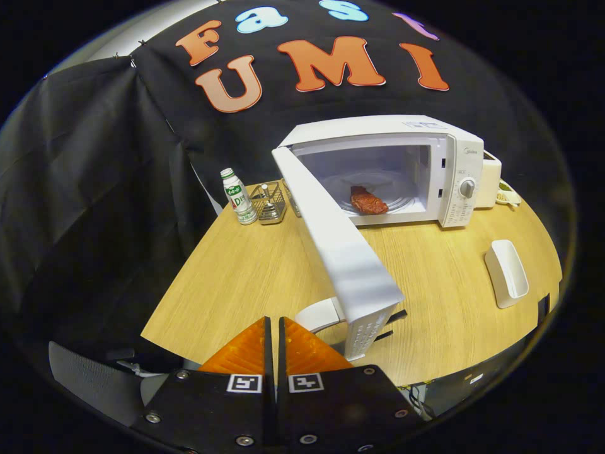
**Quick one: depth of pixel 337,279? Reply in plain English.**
Its depth is about 0.107 metres.

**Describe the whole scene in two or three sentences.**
A white microwave stands with its door open on a light wooden table, with a reddish-brown food item inside. A green and white bottle and a small wire basket are to its left, and a white rectangular container is to its right. Black fabric covered with colourful letters hangs behind the table, and a black and orange gripper is at the bottom of the view.

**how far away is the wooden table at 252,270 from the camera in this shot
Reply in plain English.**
Somewhere near 0.451 metres.

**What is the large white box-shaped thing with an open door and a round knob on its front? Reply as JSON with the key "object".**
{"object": "microwave"}

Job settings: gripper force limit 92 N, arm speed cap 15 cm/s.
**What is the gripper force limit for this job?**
92 N

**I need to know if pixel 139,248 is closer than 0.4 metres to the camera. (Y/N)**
N

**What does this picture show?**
A gripper with orange fingers faces a wooden table holding an open white microwave with a reddish-brown piece of food inside.

